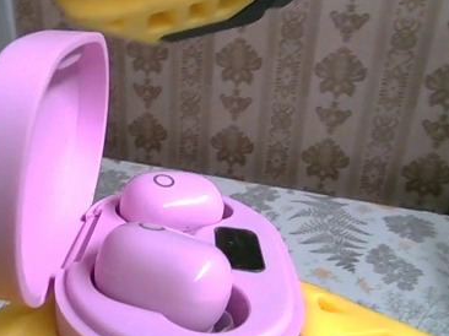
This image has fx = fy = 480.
Would the lid have a smaller row number than the seated earbud at <153, 267> in an image array where row 0 is the top? Answer: yes
Does the seated earbud at <153, 267> sit sideways between the lid and the image's left edge? Answer: no
Which side of the lid would you tap to send it away from the middle of the picture, right or left? Answer: right
If you scatter-plot the objects' pixel coordinates on matplotlib's default y-up axes without inverting them, which of the lid or the seated earbud at <153, 267> is plotted lower? Answer: the lid
